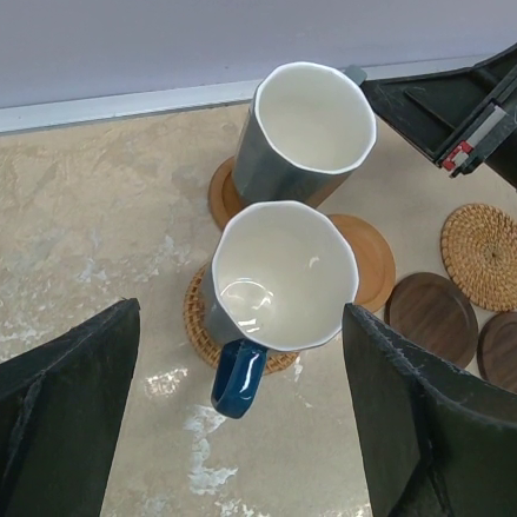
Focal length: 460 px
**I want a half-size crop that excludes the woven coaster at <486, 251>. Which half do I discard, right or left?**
right

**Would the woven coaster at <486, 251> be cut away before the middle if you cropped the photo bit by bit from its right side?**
yes

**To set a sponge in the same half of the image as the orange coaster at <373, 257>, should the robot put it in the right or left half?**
right

